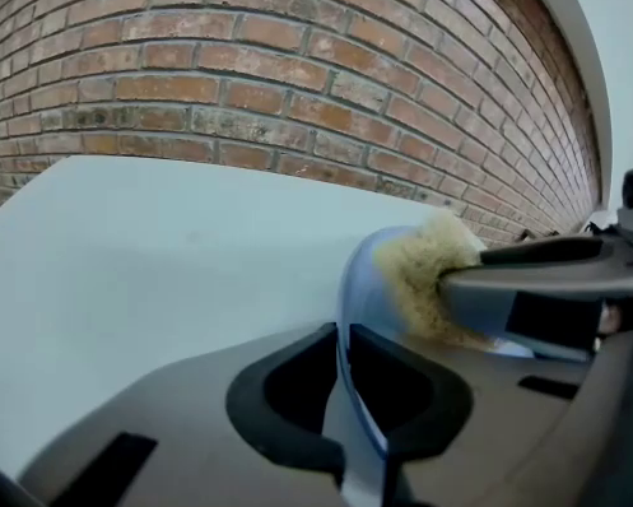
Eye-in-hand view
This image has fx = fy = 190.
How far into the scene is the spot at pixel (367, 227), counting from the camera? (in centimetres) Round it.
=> Close to 25 cm.
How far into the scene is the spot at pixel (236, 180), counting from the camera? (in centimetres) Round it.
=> Close to 25 cm.
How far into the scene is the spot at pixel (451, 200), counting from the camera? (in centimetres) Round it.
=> Close to 49 cm.
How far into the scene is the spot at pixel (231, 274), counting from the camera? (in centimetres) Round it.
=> Close to 15 cm.
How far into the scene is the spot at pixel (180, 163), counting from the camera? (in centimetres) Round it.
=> Close to 24 cm.
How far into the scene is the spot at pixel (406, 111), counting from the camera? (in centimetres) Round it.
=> Close to 31 cm.
